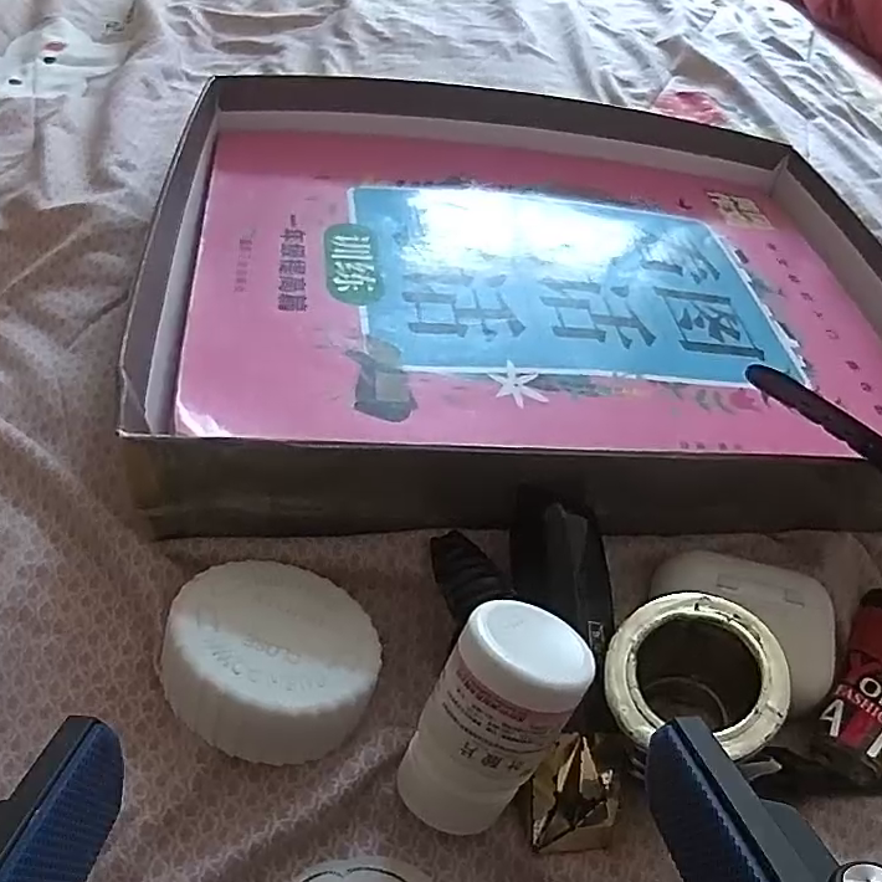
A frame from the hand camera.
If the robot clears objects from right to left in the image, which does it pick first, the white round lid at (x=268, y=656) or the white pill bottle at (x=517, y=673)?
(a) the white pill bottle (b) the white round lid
a

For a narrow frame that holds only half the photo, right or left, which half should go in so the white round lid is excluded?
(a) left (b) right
b

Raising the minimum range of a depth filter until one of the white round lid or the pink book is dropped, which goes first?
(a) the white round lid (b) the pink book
a

